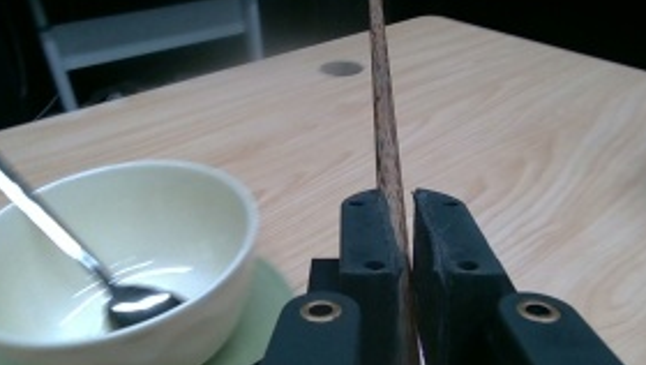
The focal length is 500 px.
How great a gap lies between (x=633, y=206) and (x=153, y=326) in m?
0.32

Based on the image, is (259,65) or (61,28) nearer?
(259,65)

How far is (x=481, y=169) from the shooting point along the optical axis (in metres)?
0.39

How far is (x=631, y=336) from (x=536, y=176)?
153 millimetres

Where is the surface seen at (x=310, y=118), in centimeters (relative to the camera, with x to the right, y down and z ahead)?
(-1.1, -5.8, 46.8)

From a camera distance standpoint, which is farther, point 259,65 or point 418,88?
point 259,65

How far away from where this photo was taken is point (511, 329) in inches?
2.59

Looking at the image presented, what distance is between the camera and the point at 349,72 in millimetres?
564

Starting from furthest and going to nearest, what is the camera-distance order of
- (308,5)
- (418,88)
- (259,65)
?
(308,5) > (259,65) > (418,88)

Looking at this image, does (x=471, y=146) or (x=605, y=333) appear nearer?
(x=605, y=333)

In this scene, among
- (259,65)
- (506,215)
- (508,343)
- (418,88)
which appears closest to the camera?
(508,343)

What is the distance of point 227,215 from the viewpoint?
25.1 cm

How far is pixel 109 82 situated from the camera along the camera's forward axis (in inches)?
75.37

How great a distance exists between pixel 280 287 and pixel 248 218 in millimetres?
67

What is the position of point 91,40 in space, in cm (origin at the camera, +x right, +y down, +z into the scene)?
(-74.0, -45.3, 165.9)

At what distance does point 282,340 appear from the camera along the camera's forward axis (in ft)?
0.21

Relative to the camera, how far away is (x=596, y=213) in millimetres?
333

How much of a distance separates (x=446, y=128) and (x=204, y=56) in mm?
1812

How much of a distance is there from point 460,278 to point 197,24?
6.350ft

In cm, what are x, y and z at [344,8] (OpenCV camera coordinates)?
(10.3, -79.7, 233.0)

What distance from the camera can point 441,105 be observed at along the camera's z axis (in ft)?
1.60

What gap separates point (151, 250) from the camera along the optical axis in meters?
0.28

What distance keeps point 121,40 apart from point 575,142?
5.303ft
